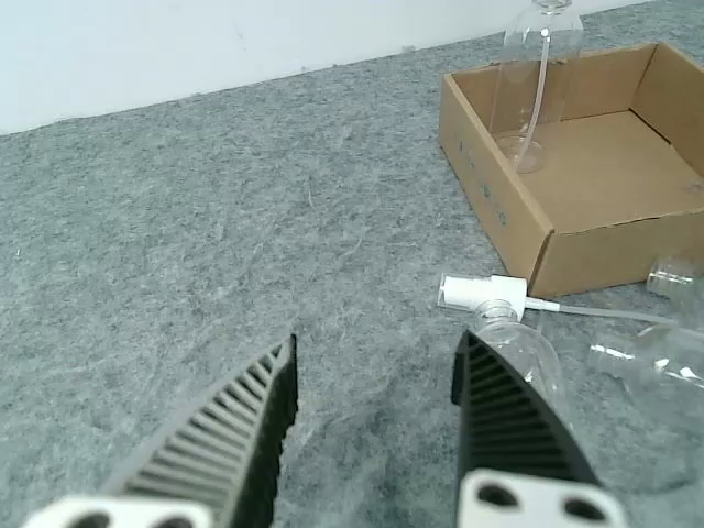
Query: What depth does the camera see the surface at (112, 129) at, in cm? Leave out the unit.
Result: 40.7
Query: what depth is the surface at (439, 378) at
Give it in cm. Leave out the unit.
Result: 23.1
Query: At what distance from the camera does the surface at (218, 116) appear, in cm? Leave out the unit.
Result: 40.8
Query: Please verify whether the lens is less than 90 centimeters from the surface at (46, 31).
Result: Yes.
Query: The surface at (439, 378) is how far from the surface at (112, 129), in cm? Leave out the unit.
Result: 33.7
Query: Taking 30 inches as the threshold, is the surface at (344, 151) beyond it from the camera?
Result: No.
